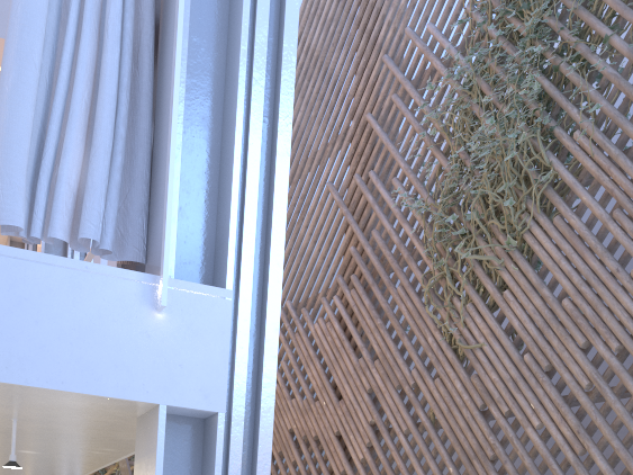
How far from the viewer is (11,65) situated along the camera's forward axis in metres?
1.39

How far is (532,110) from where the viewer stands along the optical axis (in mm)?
3619

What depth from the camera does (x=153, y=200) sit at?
1.44m

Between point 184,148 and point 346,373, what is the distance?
10.4 ft

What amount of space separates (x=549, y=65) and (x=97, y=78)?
8.56ft

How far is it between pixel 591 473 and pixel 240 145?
4.10 m

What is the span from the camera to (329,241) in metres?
5.10

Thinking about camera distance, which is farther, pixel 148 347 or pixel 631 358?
pixel 631 358

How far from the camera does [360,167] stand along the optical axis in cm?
496

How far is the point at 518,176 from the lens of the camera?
366 cm

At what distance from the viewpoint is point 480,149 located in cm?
395

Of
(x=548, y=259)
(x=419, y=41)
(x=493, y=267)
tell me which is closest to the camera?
(x=548, y=259)

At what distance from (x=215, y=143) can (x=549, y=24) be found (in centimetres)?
258

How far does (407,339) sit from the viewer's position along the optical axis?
411cm

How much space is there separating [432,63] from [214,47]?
3.05m

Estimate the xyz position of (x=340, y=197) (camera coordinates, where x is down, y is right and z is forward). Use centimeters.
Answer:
(-17, 12, 497)

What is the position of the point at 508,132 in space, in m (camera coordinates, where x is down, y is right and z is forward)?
(-0.36, 0.72, 3.85)

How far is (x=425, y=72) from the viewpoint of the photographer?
15.4 ft

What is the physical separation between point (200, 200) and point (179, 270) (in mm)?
104

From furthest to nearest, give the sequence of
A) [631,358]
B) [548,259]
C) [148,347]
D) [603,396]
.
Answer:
[631,358], [548,259], [603,396], [148,347]

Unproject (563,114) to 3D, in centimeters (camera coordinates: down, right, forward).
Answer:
(-44, 95, 392)

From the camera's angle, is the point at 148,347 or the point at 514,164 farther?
the point at 514,164

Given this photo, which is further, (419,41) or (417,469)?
(419,41)
